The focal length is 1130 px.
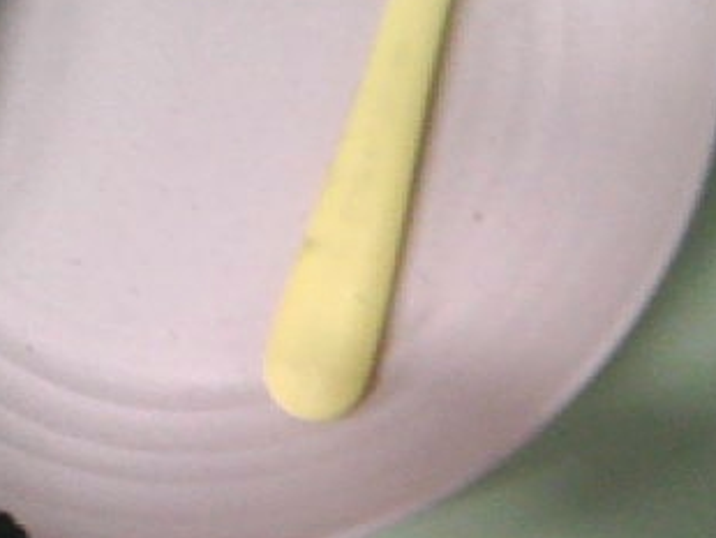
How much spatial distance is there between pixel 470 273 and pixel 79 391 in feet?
0.290

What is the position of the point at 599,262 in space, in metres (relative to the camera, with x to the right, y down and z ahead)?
(0.047, -0.001, 0.222)

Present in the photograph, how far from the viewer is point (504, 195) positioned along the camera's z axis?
0.243m

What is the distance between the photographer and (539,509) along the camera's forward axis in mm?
233

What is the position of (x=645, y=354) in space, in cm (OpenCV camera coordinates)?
(5.9, 1.8, 23.5)

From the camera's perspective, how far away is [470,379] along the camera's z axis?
22.8 cm

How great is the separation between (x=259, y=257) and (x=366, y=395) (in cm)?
3.8

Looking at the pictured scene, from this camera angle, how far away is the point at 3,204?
0.839 ft

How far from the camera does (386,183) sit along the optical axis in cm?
23.9

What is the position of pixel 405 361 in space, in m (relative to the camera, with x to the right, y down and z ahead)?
(0.010, 0.020, 0.240)

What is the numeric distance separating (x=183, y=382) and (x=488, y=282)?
6.9cm

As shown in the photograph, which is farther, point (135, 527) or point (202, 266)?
point (202, 266)

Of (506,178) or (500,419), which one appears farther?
(506,178)

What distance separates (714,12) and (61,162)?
14.1 cm

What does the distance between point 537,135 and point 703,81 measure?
0.040 meters

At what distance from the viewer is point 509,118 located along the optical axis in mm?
245

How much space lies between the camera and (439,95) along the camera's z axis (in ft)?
0.811

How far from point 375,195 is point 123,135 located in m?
0.060

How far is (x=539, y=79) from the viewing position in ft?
0.805

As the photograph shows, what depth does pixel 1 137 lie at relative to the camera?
25.8cm
